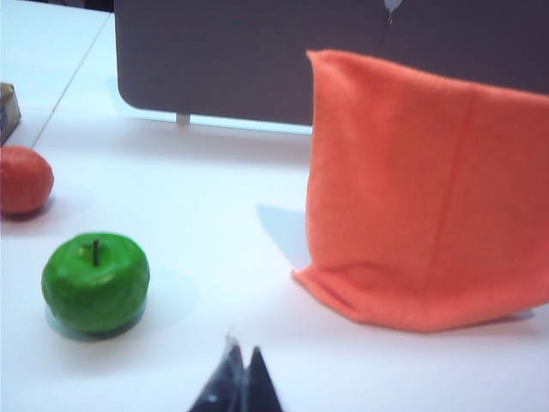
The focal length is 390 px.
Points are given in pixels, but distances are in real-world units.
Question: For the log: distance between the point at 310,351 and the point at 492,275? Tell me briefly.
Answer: Just about 21.3 cm.

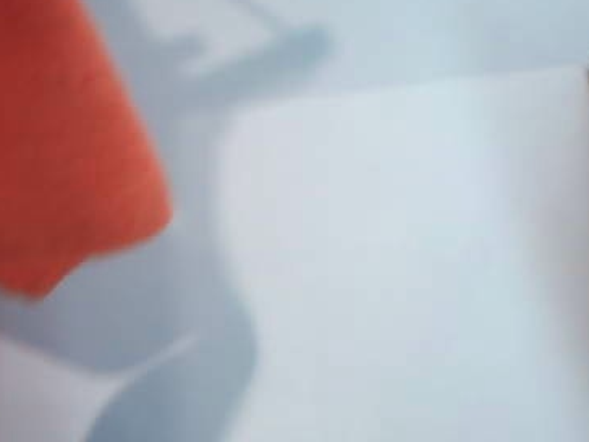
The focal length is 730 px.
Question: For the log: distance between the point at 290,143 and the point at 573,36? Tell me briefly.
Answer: Just about 14.9 cm.

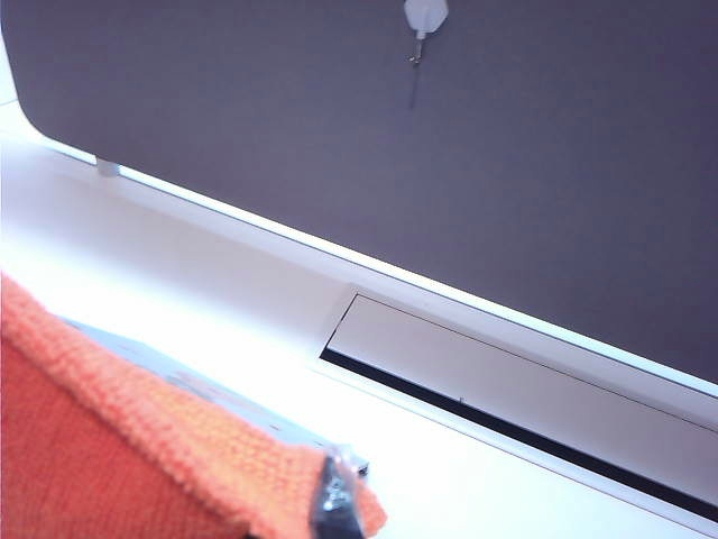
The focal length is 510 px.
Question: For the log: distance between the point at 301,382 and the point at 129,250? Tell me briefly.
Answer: Just about 21.6 cm.

